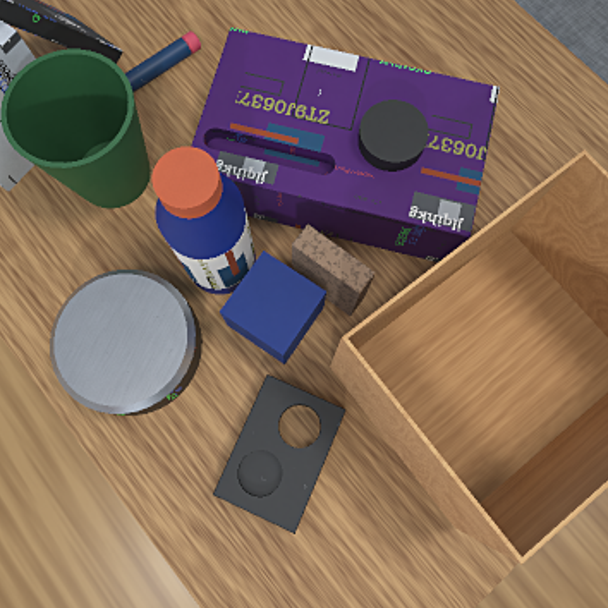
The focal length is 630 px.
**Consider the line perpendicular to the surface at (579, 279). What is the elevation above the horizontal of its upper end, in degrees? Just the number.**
0

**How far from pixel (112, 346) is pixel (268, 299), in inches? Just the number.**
3.7

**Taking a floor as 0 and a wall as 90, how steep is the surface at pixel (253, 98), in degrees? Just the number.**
0

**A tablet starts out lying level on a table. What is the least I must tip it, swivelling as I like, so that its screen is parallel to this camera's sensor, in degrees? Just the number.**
12

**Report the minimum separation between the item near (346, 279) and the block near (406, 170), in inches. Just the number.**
0.7

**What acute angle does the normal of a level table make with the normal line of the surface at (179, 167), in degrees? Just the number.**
0

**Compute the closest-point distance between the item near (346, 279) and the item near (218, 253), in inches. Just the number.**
1.0

